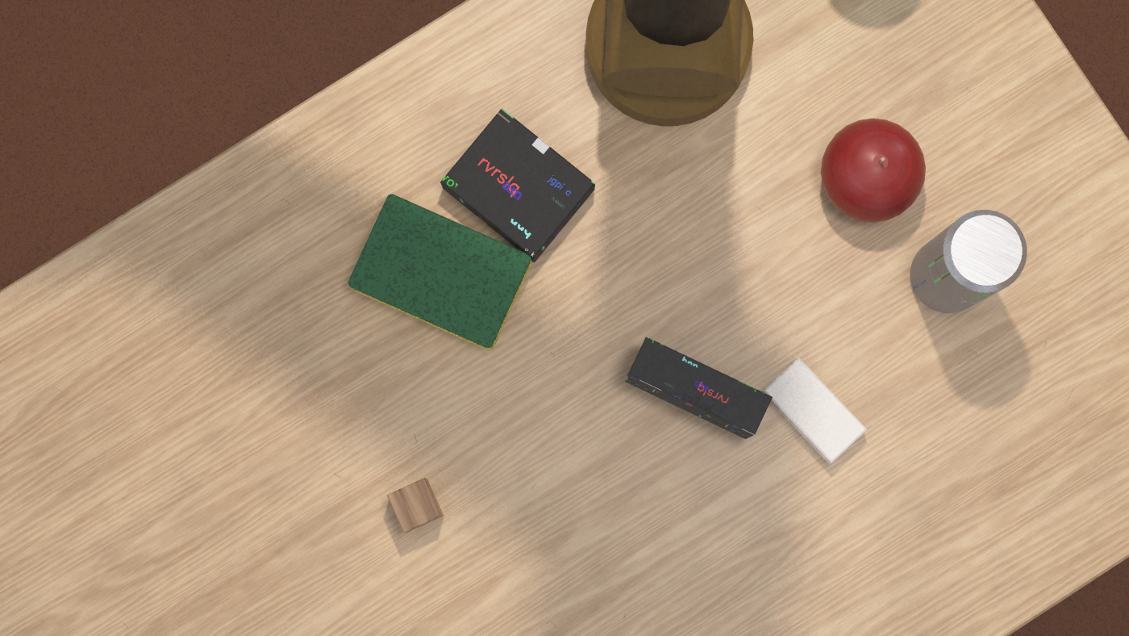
Estimate how far the can at (968, 261) lies from the block at (814, 411) in the physical scene.
Roughly 0.6 feet.
How far into the scene is the block at (814, 411), counting from the camera?
Roughly 4.5 feet.
Estimate the camera's range to the sponge at (440, 272).
Roughly 4.5 feet.
Report the point-to-point distance between the sponge at (440, 272) and the box at (698, 389).
Roughly 0.6 feet.
